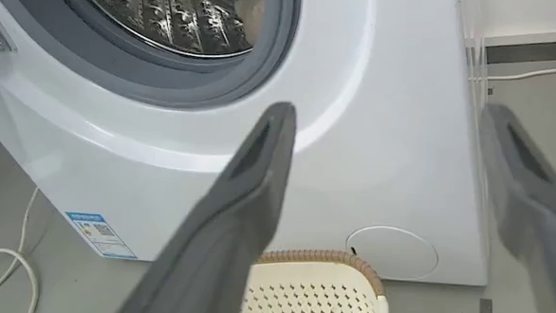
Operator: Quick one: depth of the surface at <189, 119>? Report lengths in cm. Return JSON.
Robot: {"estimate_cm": 55.7}
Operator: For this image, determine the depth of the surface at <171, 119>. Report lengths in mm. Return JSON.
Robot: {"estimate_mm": 569}
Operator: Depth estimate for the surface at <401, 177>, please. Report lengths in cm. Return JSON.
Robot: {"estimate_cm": 47.7}
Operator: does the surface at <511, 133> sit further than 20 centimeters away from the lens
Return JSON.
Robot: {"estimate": false}
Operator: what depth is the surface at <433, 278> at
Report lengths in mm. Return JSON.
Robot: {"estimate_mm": 593}
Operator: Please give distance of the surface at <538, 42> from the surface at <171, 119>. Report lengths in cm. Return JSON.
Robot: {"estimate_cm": 71.9}
